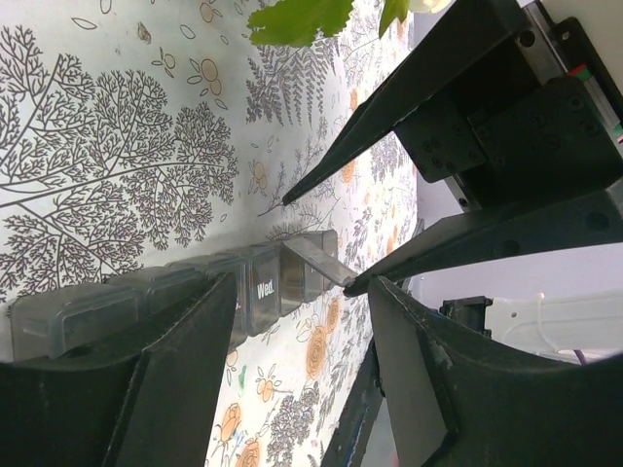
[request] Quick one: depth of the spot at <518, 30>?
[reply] roughly 13.8 cm
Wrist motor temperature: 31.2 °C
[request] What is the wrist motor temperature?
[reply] 31.2 °C
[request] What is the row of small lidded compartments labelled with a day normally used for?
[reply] Sorting pills by day.
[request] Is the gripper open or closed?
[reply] The gripper is open, with its fingers spread apart.
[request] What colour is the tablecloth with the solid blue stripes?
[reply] It's white with plant patterns, not blue-striped.
